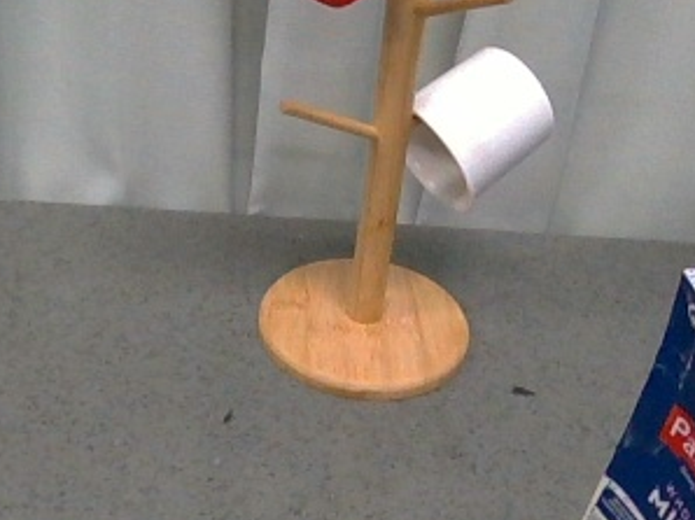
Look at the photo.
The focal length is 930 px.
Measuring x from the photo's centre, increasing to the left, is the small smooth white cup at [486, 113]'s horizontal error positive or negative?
negative
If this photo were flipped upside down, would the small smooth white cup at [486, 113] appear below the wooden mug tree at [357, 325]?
yes
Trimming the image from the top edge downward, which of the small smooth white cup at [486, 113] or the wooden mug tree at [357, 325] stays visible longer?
the wooden mug tree
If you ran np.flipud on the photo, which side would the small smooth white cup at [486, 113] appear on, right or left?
right
